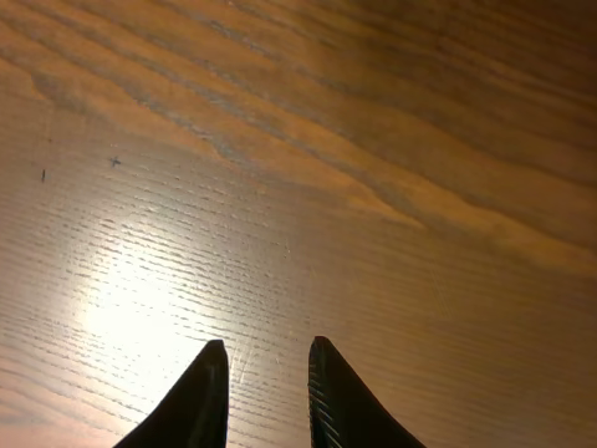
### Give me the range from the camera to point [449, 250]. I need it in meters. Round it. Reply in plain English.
Looking through the camera, point [449, 250] is about 0.22 m away.

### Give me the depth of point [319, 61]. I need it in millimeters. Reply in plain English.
Point [319, 61] appears at a camera distance of 195 mm.

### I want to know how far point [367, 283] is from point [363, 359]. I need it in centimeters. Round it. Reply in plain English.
Taking depth into account, point [367, 283] and point [363, 359] are 5 cm apart.

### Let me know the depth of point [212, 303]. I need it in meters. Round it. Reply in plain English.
From the lens, point [212, 303] is about 0.22 m away.

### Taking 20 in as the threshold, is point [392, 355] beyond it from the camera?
No.

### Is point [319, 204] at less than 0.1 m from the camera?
No.

